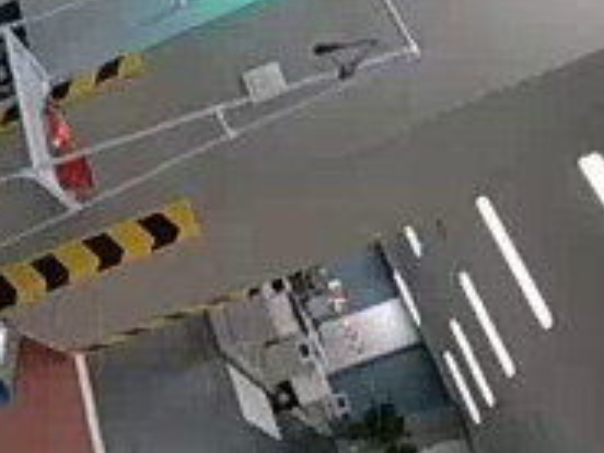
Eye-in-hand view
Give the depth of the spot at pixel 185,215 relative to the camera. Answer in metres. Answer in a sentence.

Measured from the camera, the spot at pixel 185,215 is 2.206 metres away.

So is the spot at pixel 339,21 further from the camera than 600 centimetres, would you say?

no

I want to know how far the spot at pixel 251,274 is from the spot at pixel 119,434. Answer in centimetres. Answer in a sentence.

The spot at pixel 251,274 and the spot at pixel 119,434 are 107.7 centimetres apart.

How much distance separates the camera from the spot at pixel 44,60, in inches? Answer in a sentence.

In this image, the depth of the spot at pixel 44,60 is roughly 98.1 inches.

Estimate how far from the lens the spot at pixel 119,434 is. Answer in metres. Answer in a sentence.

In camera coordinates, the spot at pixel 119,434 has a depth of 3.182 metres.

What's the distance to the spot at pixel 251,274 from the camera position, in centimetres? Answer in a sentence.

In camera coordinates, the spot at pixel 251,274 has a depth of 275.9 centimetres.

